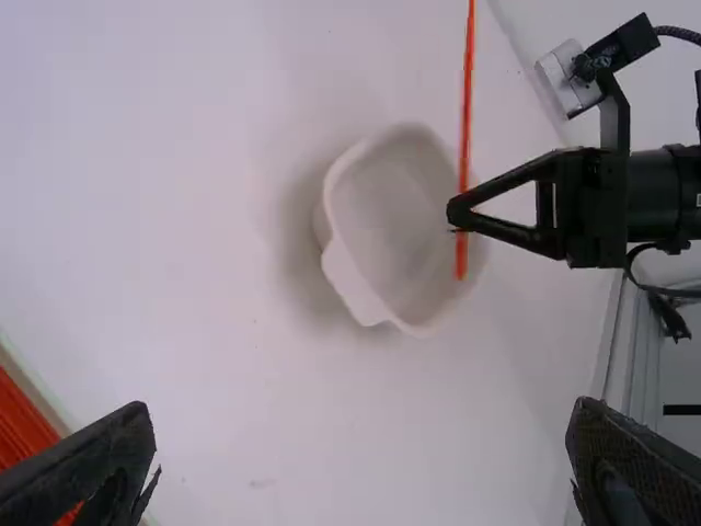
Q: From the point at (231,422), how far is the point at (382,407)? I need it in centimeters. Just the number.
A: 11.7
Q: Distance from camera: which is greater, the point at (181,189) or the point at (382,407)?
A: point at (382,407)
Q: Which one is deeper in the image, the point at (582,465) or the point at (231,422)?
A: point at (231,422)
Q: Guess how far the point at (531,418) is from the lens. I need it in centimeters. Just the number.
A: 44.5
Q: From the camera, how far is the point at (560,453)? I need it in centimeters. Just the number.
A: 46.3
